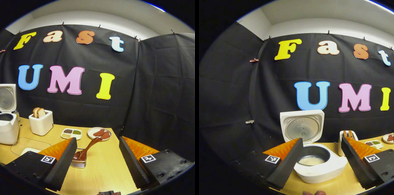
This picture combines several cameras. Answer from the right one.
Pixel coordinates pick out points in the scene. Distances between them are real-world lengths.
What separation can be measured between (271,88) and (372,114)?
105.5 centimetres

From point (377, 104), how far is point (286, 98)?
890 millimetres

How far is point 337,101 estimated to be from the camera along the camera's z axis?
718 millimetres

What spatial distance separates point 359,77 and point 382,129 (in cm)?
69.2

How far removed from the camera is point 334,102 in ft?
2.376

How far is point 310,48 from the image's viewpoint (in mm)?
781

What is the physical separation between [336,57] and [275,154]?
0.917 meters

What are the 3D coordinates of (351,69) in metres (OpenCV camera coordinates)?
(0.491, -0.306, 0.648)

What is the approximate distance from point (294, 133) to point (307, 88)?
0.477 m

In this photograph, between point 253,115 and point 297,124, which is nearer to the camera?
point 297,124

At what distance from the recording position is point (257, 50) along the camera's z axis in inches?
35.49

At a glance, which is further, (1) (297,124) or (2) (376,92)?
(2) (376,92)

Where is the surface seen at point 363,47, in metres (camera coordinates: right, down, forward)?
(0.670, -0.642, 0.572)

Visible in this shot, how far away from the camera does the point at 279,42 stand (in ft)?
2.823

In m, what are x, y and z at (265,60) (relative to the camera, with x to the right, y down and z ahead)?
(-0.387, -0.482, 0.894)

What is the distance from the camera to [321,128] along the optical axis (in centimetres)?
48.0

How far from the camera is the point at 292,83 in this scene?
0.822 metres

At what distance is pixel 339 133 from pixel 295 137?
50.7 cm

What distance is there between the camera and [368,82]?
1.914ft

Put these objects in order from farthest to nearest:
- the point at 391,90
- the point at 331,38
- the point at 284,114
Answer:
the point at 331,38
the point at 391,90
the point at 284,114

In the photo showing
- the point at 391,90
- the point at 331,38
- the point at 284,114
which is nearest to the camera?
the point at 284,114

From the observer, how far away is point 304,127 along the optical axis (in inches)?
17.98

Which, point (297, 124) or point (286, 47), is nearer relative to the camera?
point (297, 124)
